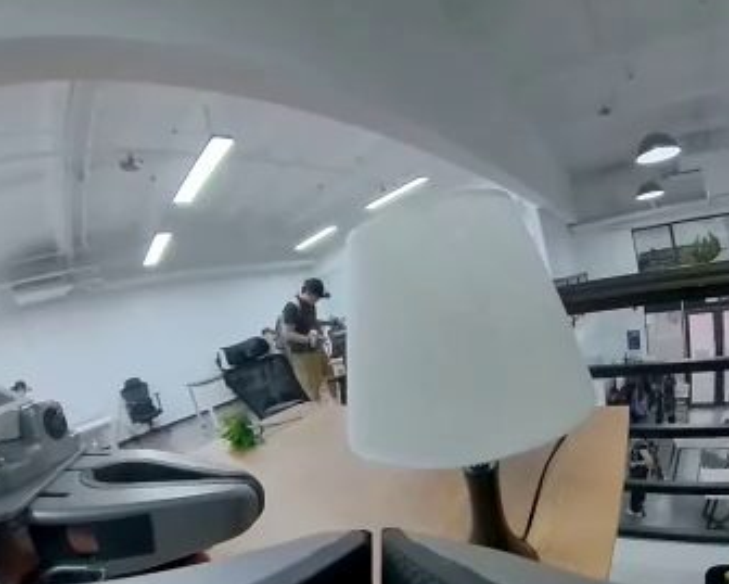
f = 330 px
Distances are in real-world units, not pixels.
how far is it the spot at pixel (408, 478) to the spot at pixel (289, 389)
1.732 m
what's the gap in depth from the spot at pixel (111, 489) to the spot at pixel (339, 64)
1.579 m
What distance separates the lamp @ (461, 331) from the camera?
0.200 m
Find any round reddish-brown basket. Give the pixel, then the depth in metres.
no round reddish-brown basket in view
